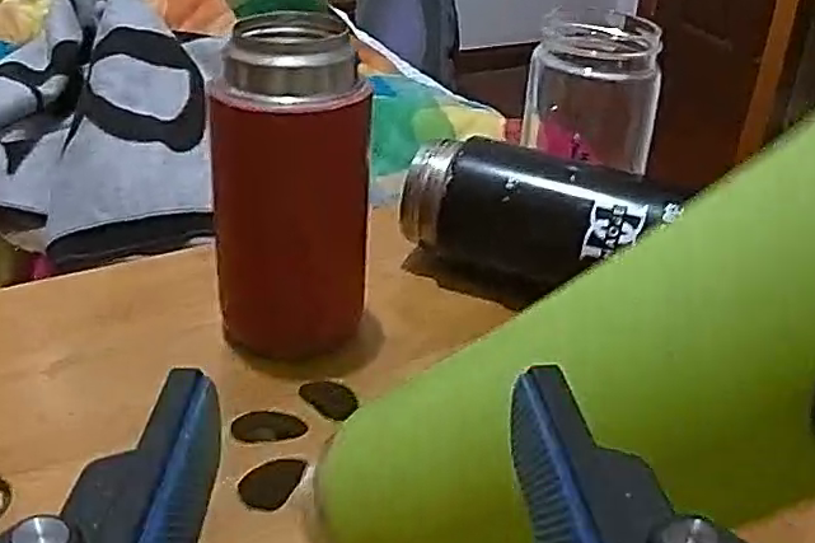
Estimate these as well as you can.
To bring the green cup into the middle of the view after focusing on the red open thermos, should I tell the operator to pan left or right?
right
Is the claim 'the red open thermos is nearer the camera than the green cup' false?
yes
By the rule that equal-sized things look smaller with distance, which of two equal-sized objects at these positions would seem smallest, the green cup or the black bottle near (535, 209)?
the black bottle
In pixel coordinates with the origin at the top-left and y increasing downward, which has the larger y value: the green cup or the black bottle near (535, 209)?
the green cup
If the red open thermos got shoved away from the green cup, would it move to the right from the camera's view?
no
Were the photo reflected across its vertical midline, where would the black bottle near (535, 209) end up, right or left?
left
